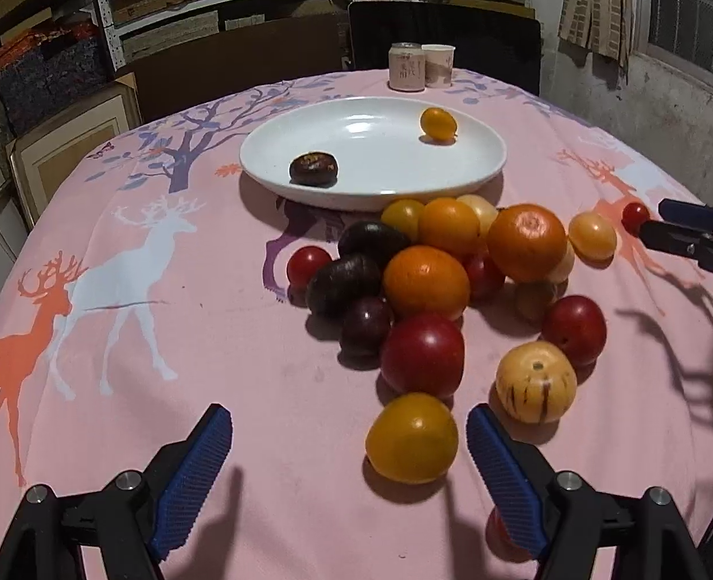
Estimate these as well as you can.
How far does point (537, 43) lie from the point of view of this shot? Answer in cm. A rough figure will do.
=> 131
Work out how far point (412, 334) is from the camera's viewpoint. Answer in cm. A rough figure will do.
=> 15
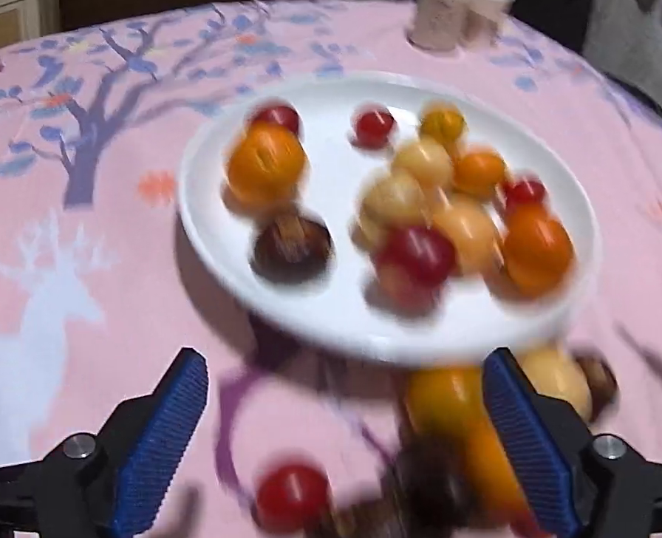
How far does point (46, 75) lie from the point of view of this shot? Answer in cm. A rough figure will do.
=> 39
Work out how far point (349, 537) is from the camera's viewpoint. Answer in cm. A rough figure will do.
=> 13
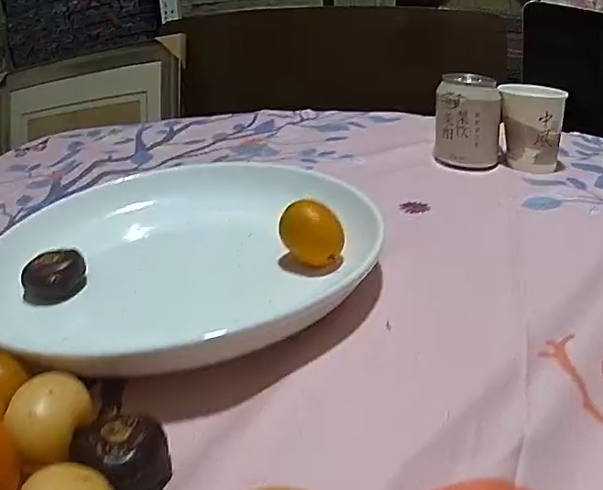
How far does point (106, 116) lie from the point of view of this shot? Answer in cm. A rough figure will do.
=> 150
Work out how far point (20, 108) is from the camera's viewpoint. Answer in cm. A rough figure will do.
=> 154
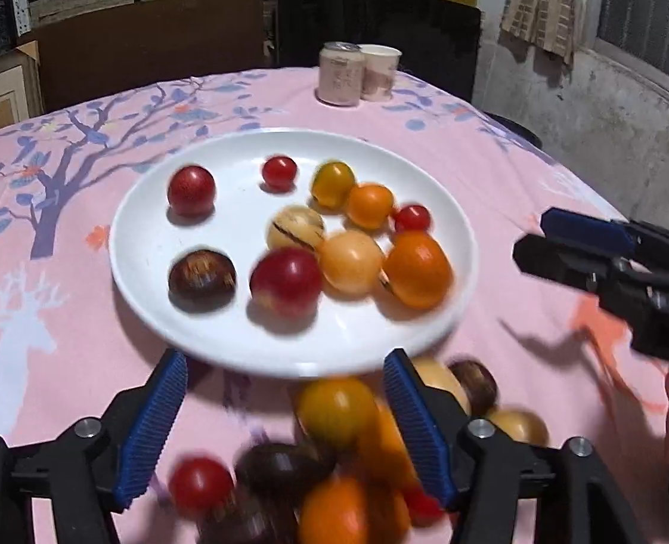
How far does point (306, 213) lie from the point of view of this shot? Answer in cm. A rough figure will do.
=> 23
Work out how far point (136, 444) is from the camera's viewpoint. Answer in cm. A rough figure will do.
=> 7
